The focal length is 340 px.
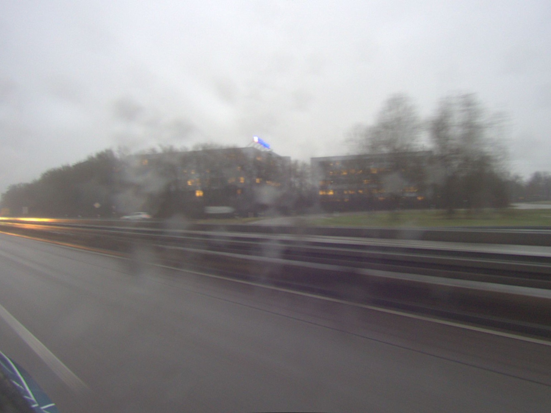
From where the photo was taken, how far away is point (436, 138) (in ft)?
112

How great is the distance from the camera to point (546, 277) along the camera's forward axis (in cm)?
435

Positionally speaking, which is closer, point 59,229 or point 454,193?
point 59,229

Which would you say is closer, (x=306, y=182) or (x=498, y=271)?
(x=498, y=271)

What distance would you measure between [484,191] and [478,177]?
5.40ft

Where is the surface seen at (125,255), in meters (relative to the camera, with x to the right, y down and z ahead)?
(-5.29, 1.70, 12.45)

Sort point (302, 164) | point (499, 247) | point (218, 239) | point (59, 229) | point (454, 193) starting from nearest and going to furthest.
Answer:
1. point (499, 247)
2. point (218, 239)
3. point (59, 229)
4. point (454, 193)
5. point (302, 164)

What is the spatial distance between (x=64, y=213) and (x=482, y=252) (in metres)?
89.5

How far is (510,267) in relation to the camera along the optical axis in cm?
459

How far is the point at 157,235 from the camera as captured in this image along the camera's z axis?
12.6 m

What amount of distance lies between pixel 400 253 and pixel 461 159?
3136 cm

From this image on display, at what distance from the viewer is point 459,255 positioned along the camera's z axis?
18.4 ft

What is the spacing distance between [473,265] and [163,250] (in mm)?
11189

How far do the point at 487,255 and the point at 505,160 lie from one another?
34460mm

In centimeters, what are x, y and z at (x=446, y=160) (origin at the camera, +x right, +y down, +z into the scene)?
(1554, -408, 3058)

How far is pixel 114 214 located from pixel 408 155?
164 feet

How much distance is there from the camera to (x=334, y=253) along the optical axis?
6.68 metres

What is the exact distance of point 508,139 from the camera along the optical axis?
108 ft

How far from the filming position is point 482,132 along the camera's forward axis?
3116 cm

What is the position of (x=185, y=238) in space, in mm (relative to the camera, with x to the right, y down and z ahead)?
(-2888, 1004, 11270)

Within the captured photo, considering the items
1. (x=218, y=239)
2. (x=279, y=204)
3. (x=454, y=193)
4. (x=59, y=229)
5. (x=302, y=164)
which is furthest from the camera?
(x=302, y=164)

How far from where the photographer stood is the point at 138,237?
1258 centimetres

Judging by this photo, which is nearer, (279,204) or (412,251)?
(412,251)
